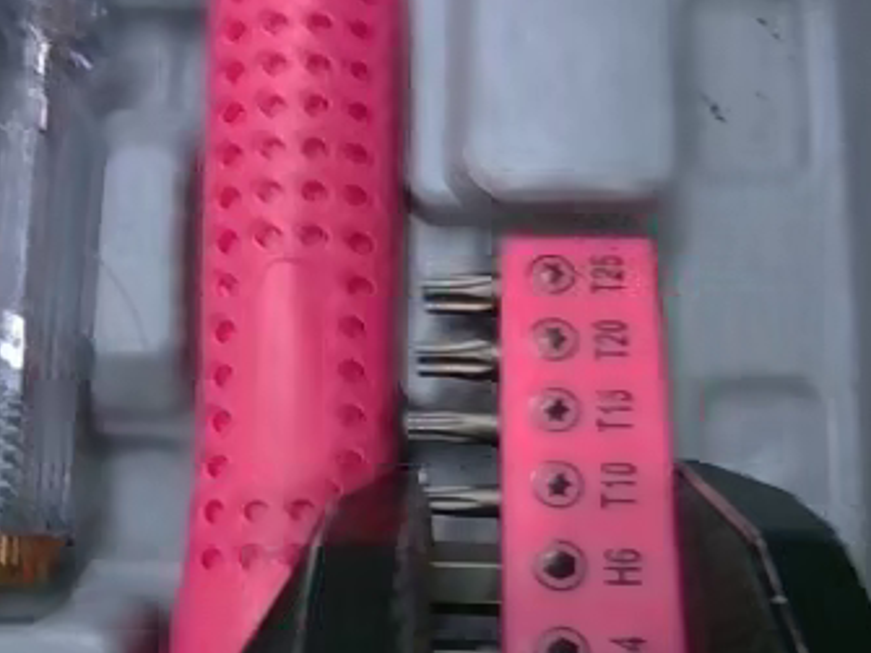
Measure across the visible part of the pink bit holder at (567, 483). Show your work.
Real size ≈ 1.5 cm
Endpoints: (503, 483), (674, 483)
Size in pixels = 674 − 503 = 171 px
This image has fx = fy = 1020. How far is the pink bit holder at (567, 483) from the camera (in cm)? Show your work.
Depth = focal length × real size ÷ size in pixels = 1020 × 1.5 ÷ 171 = 8.9 cm
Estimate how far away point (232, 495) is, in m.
0.10
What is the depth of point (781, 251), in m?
0.11
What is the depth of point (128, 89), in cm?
11.8
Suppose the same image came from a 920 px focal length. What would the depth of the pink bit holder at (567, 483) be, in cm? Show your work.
Depth = focal length × real size ÷ size in pixels = 920 × 1.5 ÷ 171 = 8.1 cm
